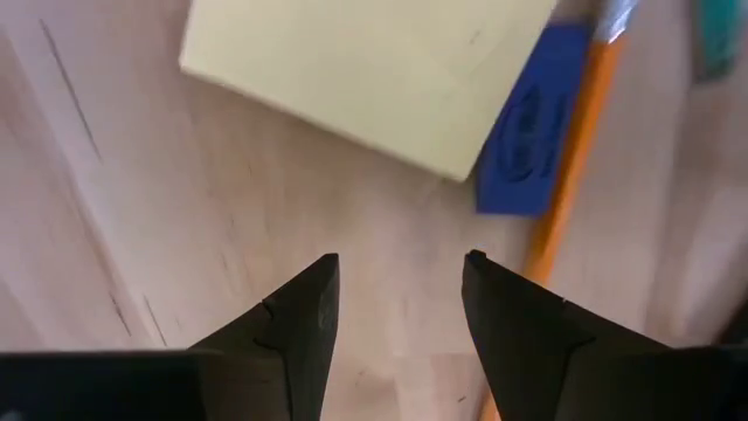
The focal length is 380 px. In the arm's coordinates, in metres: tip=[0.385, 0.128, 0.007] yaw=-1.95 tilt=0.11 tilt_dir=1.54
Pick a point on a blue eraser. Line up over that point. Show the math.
Blue eraser: at (518, 163)
Spot straight below the gripper: (411, 240)
Gap right in the image ≈ 0.029 m
Gap up in the image ≈ 0.031 m
Image right, in the arm's axes = (cos(yaw), sin(yaw)) = (cos(-1.95), sin(-1.95)) = (-0.370, -0.929)
Image up, in the arm's axes = (-sin(yaw), cos(yaw)) = (0.929, -0.370)
Move = gap right × image right + gap up × image up = 0.029 × (-0.370, -0.929) + 0.031 × (0.929, -0.370) = (0.018, -0.038) m
Goal = tip + move = (0.385, 0.128) + (0.018, -0.038) = (0.403, 0.090) m
Length of the move = √(0.018² + (-0.038)²) = 0.042 m
Lined up before the move (within 0.02 m)? 0.042 ≥ 0.02, so no
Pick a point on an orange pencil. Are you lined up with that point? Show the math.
Orange pencil: at (603, 54)
Spot straight below the gripper: (411, 240)
Gap right in the image ≈ 0.048 m
Gap up in the image ≈ 0.059 m
Image right, in the arm's axes = (cos(yaw), sin(yaw)) = (cos(-1.95), sin(-1.95)) = (-0.370, -0.929)
Image up, in the arm's axes = (-sin(yaw), cos(yaw)) = (0.929, -0.370)
Move = gap right × image right + gap up × image up = 0.048 × (-0.370, -0.929) + 0.059 × (0.929, -0.370) = (0.037, -0.066) m
Goal = tip + move = (0.385, 0.128) + (0.037, -0.066) = (0.422, 0.062) m
Length of the move = √(0.037² + (-0.066)²) = 0.076 m
Lined up (within 0.02 m)? 0.076 ≥ 0.02, so no
